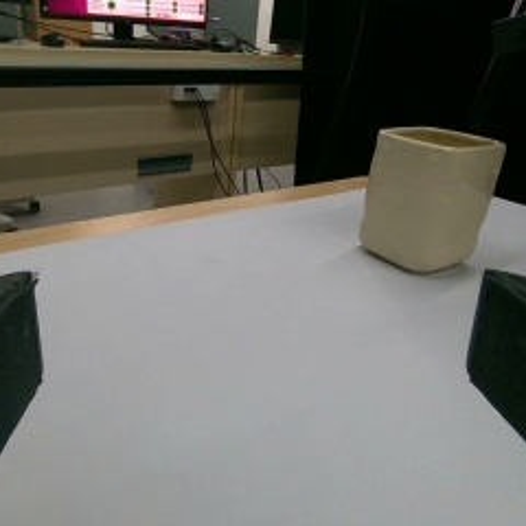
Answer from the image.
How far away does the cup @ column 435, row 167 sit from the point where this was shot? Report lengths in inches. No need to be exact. That's 14 in.
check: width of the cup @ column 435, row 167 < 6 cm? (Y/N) N
